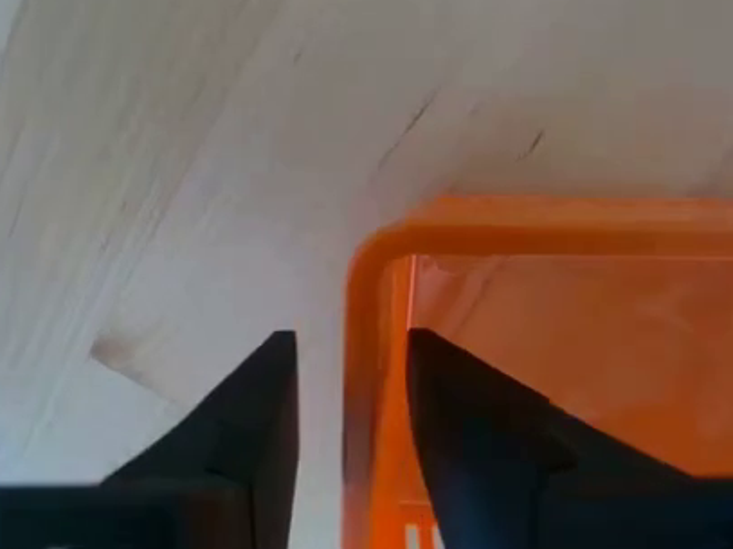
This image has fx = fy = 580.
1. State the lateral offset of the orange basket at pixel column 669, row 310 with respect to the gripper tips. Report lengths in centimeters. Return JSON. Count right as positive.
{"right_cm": 7.7}
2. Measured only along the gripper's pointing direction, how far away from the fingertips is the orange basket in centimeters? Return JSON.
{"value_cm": 2.5}
